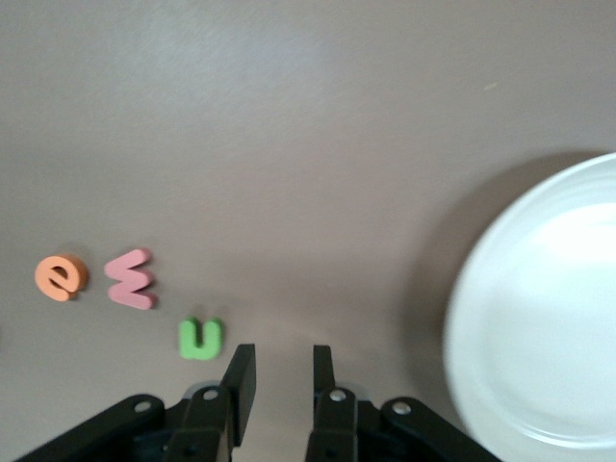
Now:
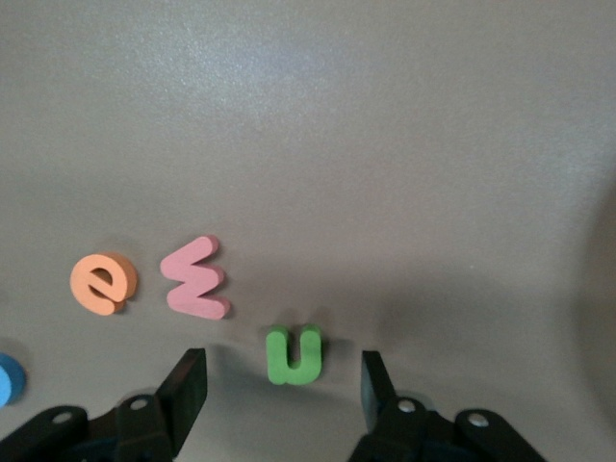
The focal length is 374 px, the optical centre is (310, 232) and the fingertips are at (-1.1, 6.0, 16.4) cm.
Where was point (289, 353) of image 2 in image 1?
[196, 337]
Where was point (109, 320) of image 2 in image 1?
[63, 304]
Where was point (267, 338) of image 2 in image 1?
[180, 325]
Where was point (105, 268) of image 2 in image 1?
[62, 266]
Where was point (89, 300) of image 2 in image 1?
[49, 289]
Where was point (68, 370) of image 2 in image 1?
[31, 340]
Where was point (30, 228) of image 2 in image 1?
[5, 232]
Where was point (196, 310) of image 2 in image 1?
[130, 302]
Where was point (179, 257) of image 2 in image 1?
[119, 263]
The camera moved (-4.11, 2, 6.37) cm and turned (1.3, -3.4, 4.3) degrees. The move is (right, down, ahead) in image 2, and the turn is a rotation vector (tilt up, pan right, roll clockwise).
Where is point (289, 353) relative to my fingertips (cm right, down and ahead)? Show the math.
Match in image 1: (196, 337)
Lens distortion: small
With the camera's turn undone = (196, 337) rotated by (-1.3, 3.4, -4.3) degrees = (228, 352)
Parallax in x = 228 - 289 = -61 px
Pixels from centre = 228 - 310 = -82 px
Depth = (focal length * move right - pixels from centre * move ahead) / parallax = (374 * (-4.11) - (-82) * 6.37) / (-61) = (-1537.14 - (-522.34)) / (-61) = -1014.8 / (-61) = 16.6 cm
Right of the camera = (x - centre x) * depth / focal length = (289 - 310) * 16.6 / 374 = -0.9 cm
Down from the camera = (y - centre y) * depth / focal length = (353 - 232) * 16.6 / 374 = 5.4 cm
Offset = (right, down, depth) - fingertips = (-0.9, 5.4, 16.6) - (-1.1, 6.0, 16.4) = (0.2, -0.6, 0.2) cm
Is that point where the fingertips would close? yes
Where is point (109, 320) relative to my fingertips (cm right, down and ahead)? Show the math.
Match in image 1: (63, 304)
Lens distortion: small, but the parallax is too slight for a reliable depth
Depth by eye: about 16.9 cm
Right of the camera = (x - centre x) * depth / focal length = (109 - 310) * 16.9 / 374 = -9.1 cm
Down from the camera = (y - centre y) * depth / focal length = (320 - 232) * 16.9 / 374 = 4.0 cm
Offset = (right, down, depth) - fingertips = (-9.1, 4.0, 16.9) - (-1.1, 6.0, 16.4) = (-8.0, -2.0, 0.5) cm
Is that point where the fingertips would close? no
